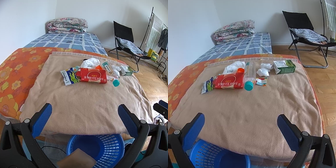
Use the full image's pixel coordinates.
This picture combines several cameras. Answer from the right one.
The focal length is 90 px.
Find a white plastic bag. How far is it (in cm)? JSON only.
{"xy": [234, 66], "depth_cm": 48.7}
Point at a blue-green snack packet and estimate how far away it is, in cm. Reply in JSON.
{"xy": [206, 86], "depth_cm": 43.5}
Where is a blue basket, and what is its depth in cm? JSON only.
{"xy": [219, 159], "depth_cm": 40.4}
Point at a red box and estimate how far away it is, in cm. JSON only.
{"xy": [229, 82], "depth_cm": 40.1}
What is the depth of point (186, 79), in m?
0.662
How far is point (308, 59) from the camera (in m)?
1.033
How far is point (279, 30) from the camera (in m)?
1.413
